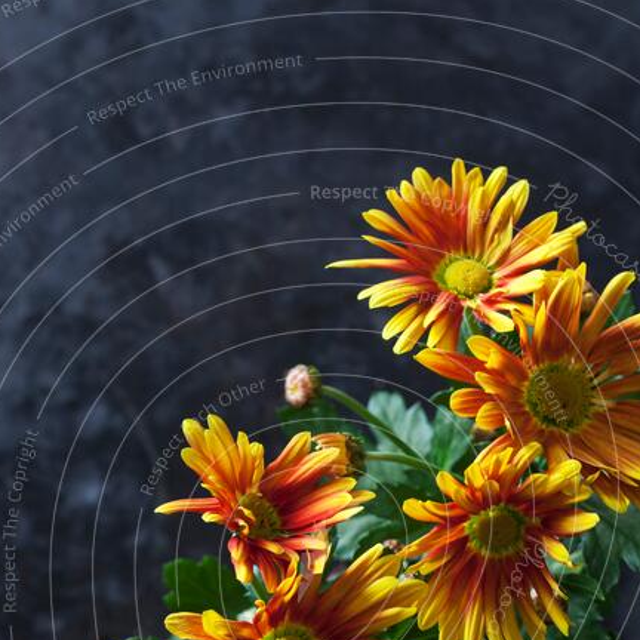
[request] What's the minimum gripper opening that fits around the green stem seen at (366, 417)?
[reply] 2 mm.
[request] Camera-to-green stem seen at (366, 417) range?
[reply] 510 mm.
